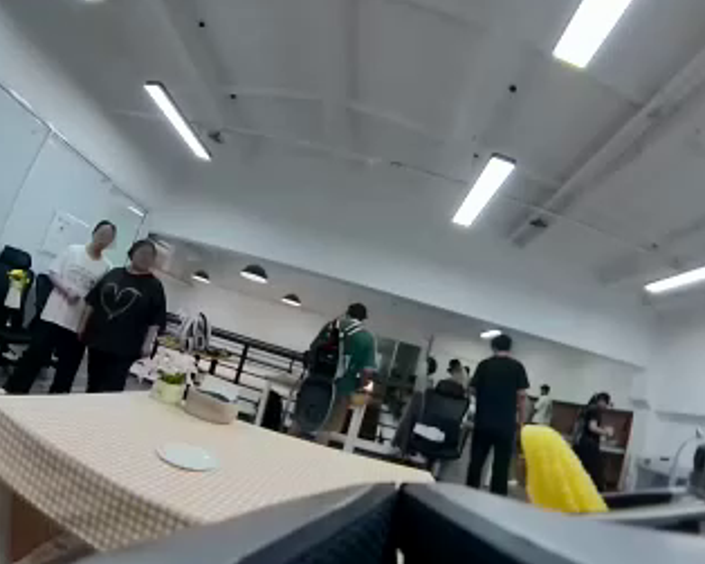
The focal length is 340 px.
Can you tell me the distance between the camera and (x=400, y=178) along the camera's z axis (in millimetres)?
4499

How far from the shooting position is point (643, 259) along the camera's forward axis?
375.9cm

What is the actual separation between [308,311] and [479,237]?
125.75 inches

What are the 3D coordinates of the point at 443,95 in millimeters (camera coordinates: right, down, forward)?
(848, -1836, 3037)

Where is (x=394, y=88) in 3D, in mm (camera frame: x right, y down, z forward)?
(384, -1954, 3183)

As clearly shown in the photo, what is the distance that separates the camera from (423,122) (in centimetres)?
346.9

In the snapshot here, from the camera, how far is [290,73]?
335.8 centimetres

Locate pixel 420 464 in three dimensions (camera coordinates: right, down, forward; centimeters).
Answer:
(81.3, 223.5, 373.9)

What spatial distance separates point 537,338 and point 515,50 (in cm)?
365.9

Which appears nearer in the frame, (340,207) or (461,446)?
(461,446)

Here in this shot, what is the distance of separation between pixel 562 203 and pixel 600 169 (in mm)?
729

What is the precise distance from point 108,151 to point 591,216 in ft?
19.339

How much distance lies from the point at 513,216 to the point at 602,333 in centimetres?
225.8

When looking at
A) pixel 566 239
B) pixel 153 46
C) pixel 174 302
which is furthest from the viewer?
pixel 174 302

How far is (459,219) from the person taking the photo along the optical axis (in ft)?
11.323

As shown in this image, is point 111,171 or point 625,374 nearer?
point 111,171

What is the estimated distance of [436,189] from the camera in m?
4.452

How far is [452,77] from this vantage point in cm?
280.4

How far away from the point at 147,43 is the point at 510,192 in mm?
4466

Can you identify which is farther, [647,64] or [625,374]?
[625,374]

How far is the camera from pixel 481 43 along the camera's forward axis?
235.8cm

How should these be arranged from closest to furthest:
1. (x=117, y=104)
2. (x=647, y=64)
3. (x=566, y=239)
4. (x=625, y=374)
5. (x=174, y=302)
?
(x=647, y=64) < (x=117, y=104) < (x=566, y=239) < (x=625, y=374) < (x=174, y=302)

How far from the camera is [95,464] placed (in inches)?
21.41
